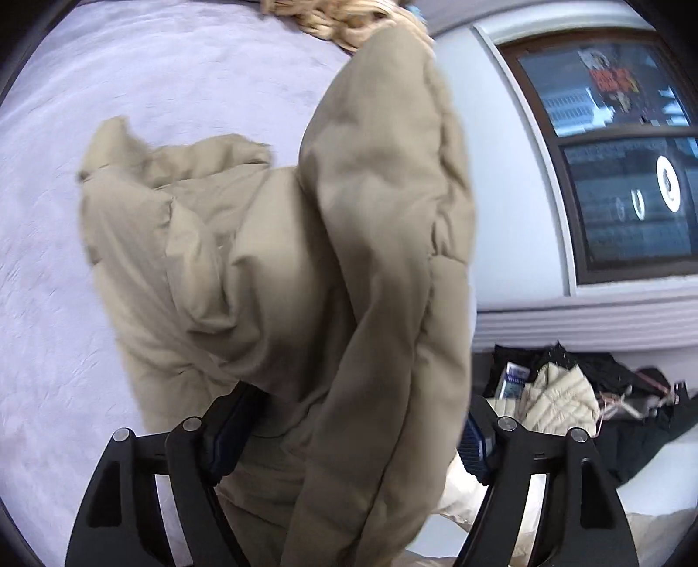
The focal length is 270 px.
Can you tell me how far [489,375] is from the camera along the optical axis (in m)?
1.12

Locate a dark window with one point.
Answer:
(619, 144)

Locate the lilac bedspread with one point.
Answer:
(65, 217)

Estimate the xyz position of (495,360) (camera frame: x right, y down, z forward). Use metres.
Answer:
(0.644, 0.277, 1.055)

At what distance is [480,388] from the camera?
1.16m

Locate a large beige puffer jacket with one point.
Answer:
(331, 271)

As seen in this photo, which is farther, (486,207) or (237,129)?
(486,207)

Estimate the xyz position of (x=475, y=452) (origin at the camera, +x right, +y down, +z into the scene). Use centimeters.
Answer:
(3.9, 4.9, 6.8)

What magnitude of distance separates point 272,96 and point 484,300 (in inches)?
45.78

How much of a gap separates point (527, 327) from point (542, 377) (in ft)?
0.84

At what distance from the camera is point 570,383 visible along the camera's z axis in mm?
672

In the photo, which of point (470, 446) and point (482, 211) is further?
point (482, 211)

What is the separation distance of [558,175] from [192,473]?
136.8 cm

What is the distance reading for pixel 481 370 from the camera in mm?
1152

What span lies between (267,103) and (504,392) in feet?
3.90

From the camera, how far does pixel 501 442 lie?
2.55 inches

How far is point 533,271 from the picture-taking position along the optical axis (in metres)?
0.98

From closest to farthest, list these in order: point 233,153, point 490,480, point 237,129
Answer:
point 490,480
point 233,153
point 237,129

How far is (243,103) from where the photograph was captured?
0.29 m

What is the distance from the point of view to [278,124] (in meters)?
0.33
